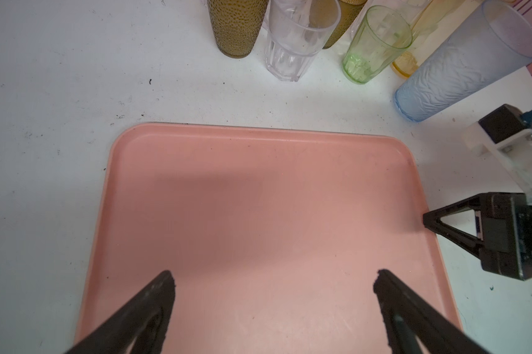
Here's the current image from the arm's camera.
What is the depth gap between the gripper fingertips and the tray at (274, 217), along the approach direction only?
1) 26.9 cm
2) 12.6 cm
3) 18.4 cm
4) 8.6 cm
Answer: 2
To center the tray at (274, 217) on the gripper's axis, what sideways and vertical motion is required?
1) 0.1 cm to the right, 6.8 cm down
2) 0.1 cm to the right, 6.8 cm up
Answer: 1
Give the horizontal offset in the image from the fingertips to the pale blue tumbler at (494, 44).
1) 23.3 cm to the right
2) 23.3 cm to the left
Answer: 1
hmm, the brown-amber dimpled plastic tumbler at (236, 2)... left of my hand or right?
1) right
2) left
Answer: 2
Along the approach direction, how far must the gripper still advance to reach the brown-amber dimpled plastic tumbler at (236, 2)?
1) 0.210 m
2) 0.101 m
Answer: 1
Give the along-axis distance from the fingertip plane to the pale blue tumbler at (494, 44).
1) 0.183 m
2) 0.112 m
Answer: 1
